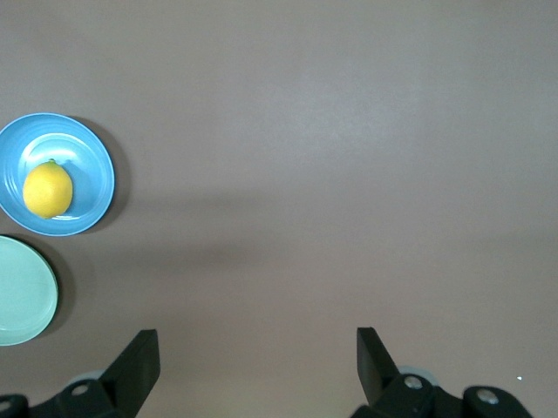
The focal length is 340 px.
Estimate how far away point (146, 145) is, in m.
0.553
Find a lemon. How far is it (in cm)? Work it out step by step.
Pixel: (47, 186)
Edge pixels: (29, 209), (66, 172)
Apparent span = √((66 − 29)² + (209 − 172)²) = 52 px
Physical span ≈ 7.6 cm
Depth = focal length × physical span / apparent span = 340 × 7.6 / 52 = 49.7 cm
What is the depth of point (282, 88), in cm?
54.1
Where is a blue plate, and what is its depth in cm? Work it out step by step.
Pixel: (36, 138)
Edge pixels: (57, 114), (57, 235)
Apparent span = 235 − 114 = 121 px
Physical span ≈ 19.7 cm
Depth = focal length × physical span / apparent span = 340 × 19.7 / 121 = 55.4 cm
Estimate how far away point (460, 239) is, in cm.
58.4
